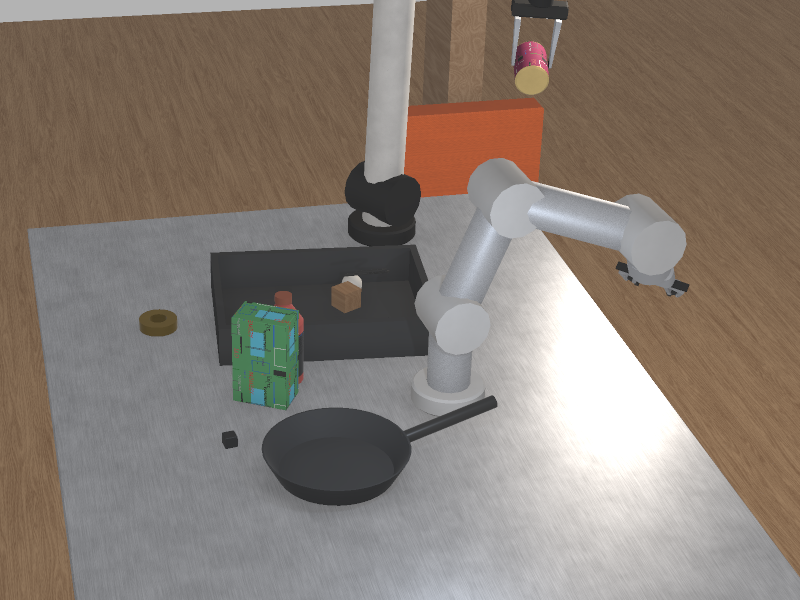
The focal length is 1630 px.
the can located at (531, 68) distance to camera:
3.5 m
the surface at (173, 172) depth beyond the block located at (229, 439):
3.1 m
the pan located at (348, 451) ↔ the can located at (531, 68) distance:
1.2 m
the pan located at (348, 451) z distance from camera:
2.7 m
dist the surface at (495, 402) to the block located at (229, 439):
0.4 m
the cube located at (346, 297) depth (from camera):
3.1 m
